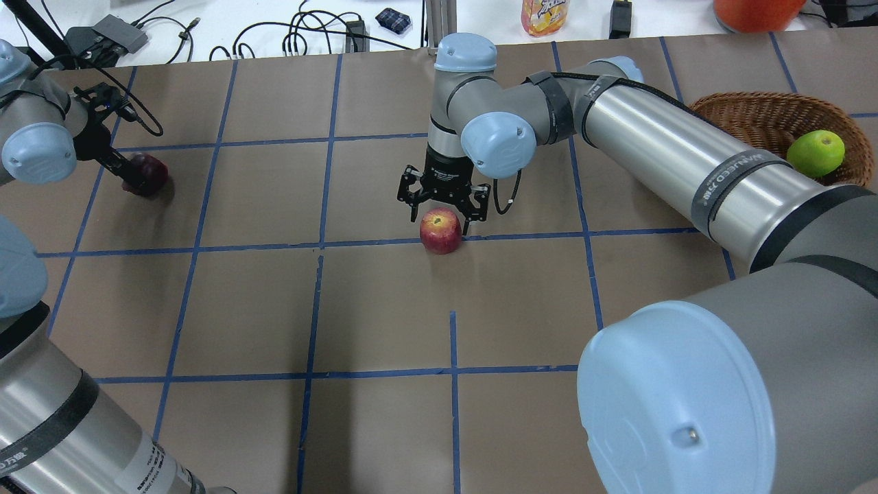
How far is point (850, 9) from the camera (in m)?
1.081
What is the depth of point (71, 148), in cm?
64.3
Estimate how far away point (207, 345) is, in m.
0.830
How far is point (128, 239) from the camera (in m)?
0.920
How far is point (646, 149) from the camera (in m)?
0.440
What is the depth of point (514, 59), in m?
1.048
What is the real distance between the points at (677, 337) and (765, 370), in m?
0.038
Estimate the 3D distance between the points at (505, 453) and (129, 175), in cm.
78.3
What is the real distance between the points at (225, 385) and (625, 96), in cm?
73.7
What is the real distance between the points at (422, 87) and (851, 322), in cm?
92.6
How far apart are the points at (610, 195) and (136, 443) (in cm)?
80.7
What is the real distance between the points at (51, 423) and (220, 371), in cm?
44.7
